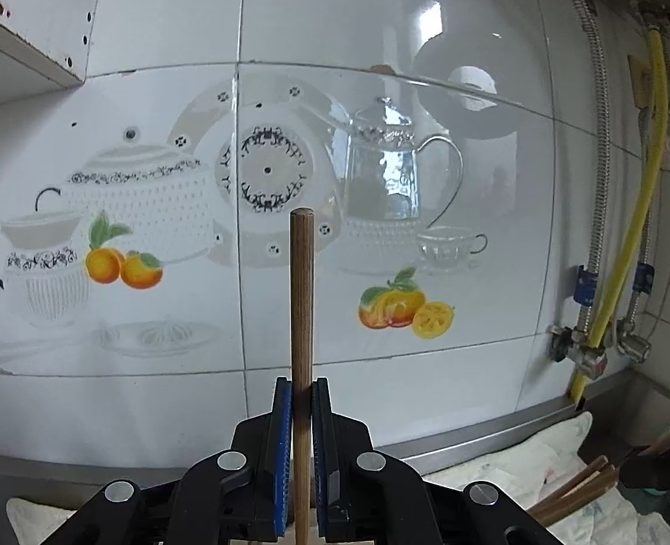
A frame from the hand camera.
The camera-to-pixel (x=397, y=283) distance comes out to 32.0 cm.
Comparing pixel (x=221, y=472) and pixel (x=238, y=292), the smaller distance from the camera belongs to pixel (x=221, y=472).
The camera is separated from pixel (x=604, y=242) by 39.7 cm.
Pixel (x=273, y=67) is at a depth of 25.0 cm.
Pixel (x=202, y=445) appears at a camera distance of 30.4 cm.
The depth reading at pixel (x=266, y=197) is 27.2 cm.
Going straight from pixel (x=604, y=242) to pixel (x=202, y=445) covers 54.5 cm.
